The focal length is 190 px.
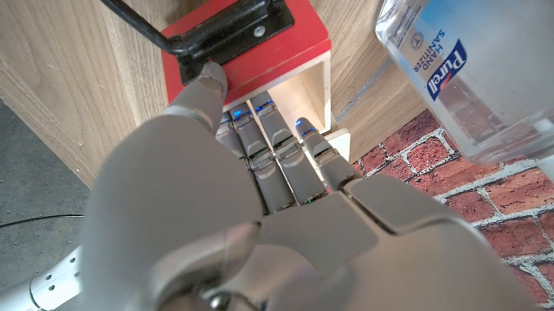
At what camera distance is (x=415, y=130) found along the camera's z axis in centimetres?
51.3

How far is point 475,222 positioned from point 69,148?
758 mm

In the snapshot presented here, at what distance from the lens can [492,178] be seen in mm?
394

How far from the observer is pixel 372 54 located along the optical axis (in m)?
0.29

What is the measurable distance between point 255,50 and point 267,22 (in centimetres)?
1.9

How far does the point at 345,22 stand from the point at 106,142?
1.179 feet

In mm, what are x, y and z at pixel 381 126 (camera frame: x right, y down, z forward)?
(279, -80, 499)

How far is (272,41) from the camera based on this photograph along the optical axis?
0.13 meters

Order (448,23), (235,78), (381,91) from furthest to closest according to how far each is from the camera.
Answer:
(381,91)
(448,23)
(235,78)

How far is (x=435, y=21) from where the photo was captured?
0.17 meters

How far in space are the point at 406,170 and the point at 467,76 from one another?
45.5 cm

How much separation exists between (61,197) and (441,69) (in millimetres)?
1100

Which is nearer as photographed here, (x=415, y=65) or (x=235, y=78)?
(x=235, y=78)

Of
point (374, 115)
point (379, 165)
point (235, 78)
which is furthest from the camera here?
point (379, 165)

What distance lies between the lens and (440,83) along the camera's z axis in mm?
176

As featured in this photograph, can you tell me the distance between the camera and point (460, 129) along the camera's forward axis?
16.9 centimetres

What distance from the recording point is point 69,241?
670mm

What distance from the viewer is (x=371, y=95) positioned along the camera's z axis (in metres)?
0.37

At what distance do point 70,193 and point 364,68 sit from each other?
1.03 metres

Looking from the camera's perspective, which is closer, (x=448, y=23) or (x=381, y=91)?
(x=448, y=23)

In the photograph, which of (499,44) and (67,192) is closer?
(499,44)

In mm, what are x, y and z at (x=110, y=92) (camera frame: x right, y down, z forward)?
(-186, -72, 221)

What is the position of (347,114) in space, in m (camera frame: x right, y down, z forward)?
(0.155, -0.088, 0.404)
